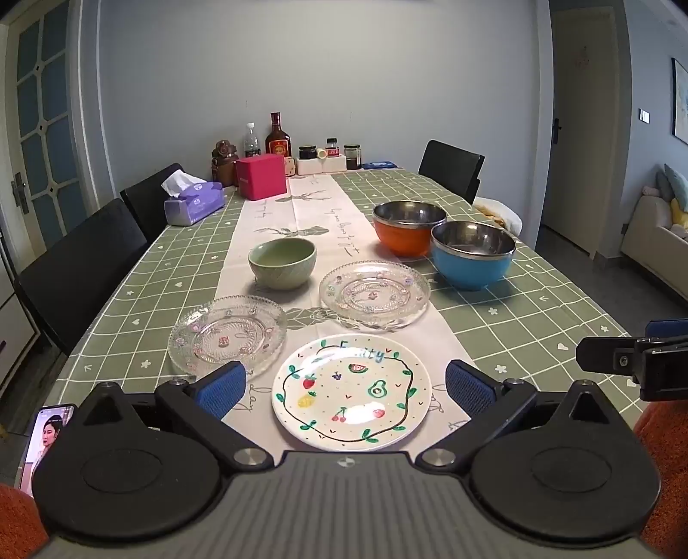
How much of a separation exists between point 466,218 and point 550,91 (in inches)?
49.65

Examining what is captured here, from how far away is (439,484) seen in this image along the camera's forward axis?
0.05 m

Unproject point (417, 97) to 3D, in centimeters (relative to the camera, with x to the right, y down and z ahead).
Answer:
(30.7, -80.9, 117.4)

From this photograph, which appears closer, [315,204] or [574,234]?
[315,204]

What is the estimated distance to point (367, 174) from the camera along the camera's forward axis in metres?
1.13

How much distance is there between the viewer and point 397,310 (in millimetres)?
408

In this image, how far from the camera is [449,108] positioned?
1.22m

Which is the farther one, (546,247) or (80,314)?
(546,247)

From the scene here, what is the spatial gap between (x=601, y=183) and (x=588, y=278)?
794 millimetres

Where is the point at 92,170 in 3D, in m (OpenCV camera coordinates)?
(-1.129, -0.525, 1.028)

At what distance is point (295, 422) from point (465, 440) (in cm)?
21.9

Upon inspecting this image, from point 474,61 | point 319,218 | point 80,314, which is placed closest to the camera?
point 80,314

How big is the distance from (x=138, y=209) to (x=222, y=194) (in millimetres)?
247

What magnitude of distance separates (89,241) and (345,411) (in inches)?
23.50

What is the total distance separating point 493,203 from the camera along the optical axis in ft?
4.01

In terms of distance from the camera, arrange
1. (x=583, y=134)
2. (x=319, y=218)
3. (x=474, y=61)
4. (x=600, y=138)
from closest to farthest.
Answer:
(x=319, y=218) → (x=474, y=61) → (x=600, y=138) → (x=583, y=134)

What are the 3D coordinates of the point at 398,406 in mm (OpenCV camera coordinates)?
(48, 107, 274)

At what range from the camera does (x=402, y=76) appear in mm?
1116

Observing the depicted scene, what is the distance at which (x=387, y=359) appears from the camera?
325mm

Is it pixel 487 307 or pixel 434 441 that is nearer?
pixel 434 441

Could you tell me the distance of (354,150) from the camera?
1188 millimetres

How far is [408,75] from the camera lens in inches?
43.97
